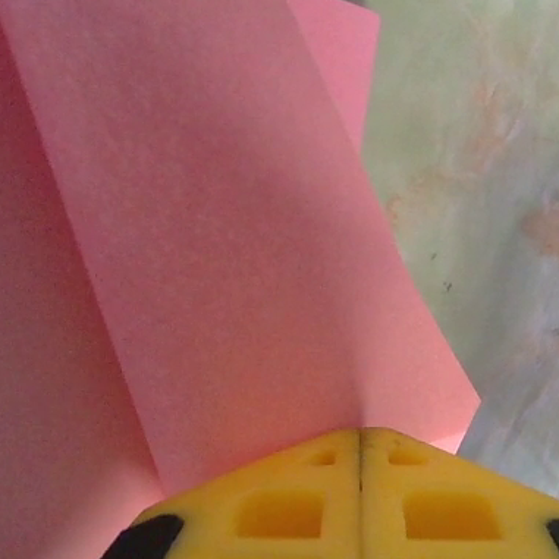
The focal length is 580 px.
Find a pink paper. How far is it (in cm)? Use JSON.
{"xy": [269, 319], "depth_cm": 7.9}
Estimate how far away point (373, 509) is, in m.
0.066
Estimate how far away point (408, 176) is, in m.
0.136
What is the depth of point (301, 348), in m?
0.082
